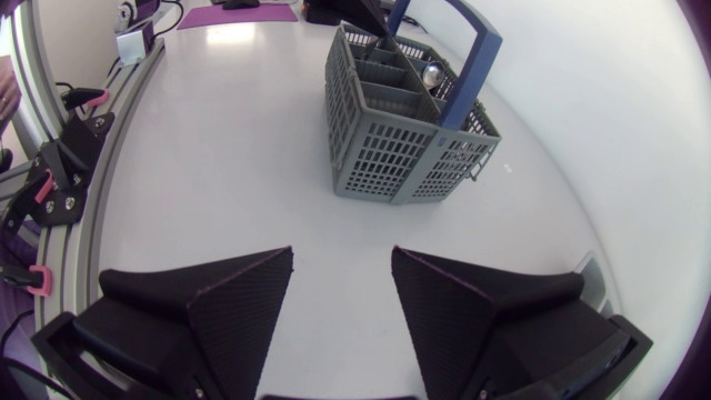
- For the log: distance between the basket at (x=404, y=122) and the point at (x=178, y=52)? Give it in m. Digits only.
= 0.511
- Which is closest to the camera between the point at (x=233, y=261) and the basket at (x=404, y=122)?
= point at (x=233, y=261)
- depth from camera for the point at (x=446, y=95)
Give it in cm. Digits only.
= 29.6
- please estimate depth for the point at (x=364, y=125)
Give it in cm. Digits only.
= 19.0
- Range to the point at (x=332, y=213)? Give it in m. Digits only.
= 0.259
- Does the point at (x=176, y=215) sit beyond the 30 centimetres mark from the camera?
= no
